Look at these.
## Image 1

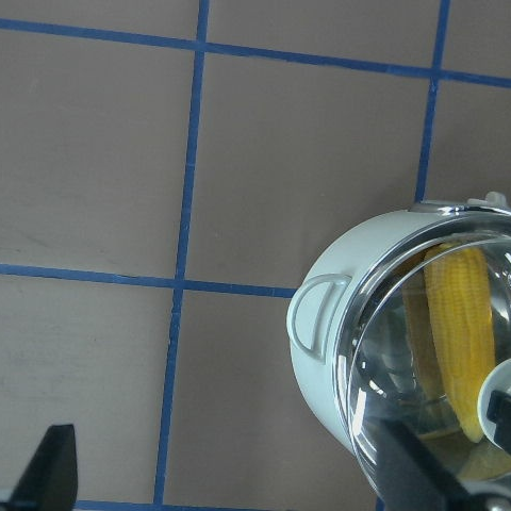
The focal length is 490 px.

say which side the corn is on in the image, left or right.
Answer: Right
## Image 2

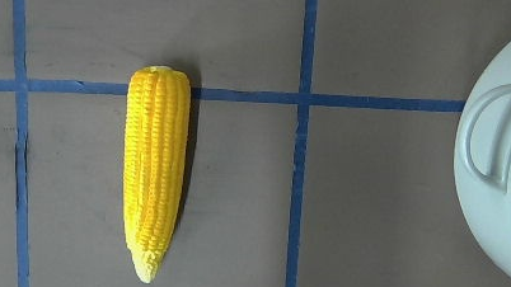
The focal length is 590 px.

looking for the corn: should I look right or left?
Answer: Left
